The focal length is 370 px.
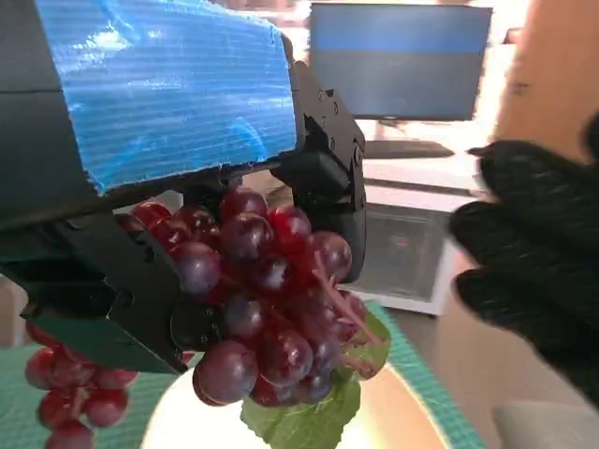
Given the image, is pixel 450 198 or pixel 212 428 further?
pixel 450 198

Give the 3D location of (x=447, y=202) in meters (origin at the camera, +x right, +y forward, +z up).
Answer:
(0.476, 1.163, 0.078)

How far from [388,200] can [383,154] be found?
0.160 metres

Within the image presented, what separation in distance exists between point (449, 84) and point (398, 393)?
114.1 centimetres

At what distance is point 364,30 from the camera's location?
3.764ft

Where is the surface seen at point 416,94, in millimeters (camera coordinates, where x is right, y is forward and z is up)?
(394, 1221, 441)

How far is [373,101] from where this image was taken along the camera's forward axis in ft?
4.066

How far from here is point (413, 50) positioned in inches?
45.79

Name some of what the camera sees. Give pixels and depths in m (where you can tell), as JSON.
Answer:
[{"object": "grapes", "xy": [262, 299]}, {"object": "plate", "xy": [393, 426], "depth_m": 0.324}]

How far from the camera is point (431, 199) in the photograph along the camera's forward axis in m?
1.167

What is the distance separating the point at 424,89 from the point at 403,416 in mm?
1135

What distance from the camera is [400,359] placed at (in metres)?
0.445

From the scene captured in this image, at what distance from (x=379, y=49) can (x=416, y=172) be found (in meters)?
0.413

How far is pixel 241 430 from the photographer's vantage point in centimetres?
33.8

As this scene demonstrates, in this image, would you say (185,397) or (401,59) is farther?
(401,59)

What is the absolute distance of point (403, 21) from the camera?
44.40 inches

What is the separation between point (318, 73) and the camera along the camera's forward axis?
3.970ft
